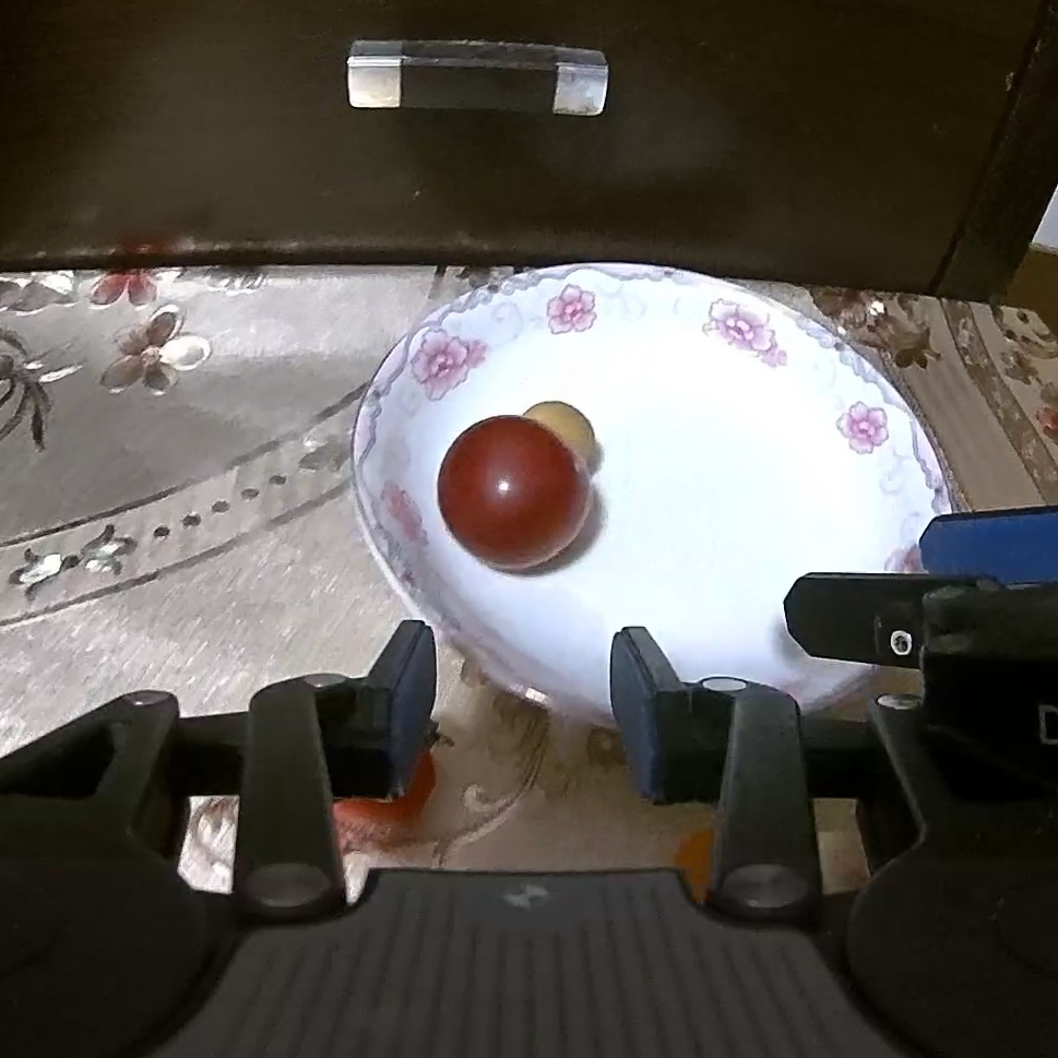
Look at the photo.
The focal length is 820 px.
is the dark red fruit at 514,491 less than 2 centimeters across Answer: No
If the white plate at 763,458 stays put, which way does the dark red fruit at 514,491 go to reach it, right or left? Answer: Right
